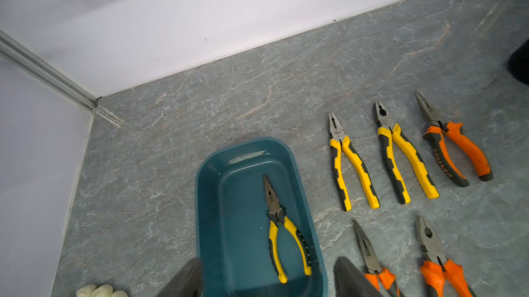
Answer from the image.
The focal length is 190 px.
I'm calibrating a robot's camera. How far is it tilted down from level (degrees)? Approximately 61°.
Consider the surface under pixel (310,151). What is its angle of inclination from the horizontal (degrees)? Approximately 0°.
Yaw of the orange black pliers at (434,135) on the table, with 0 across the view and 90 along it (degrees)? Approximately 79°.
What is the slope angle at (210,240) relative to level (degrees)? Approximately 84°.
